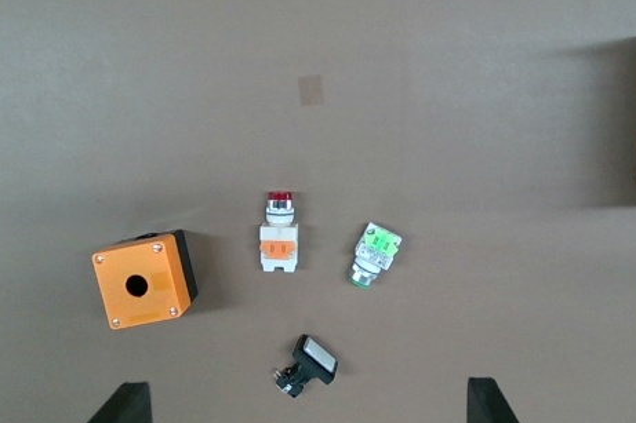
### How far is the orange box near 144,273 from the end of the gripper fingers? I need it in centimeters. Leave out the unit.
39.2

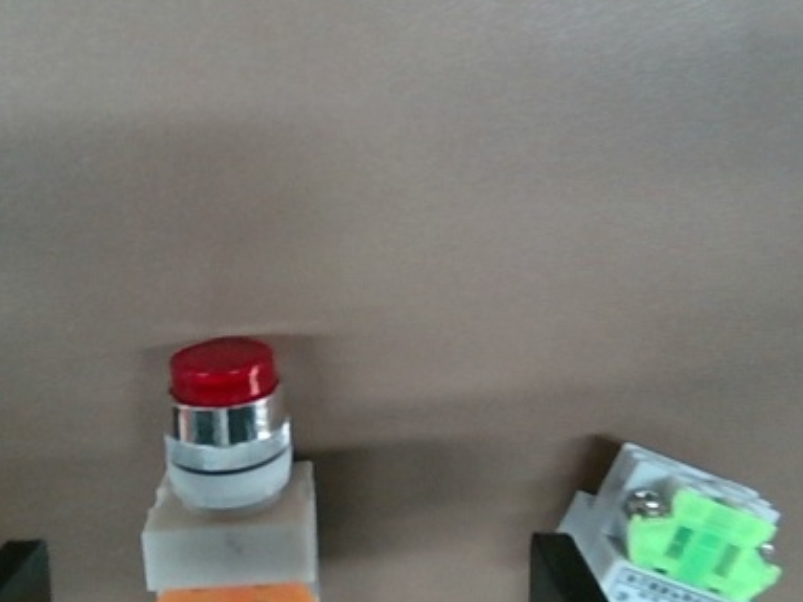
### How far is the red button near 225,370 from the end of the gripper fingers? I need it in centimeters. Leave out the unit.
4.0

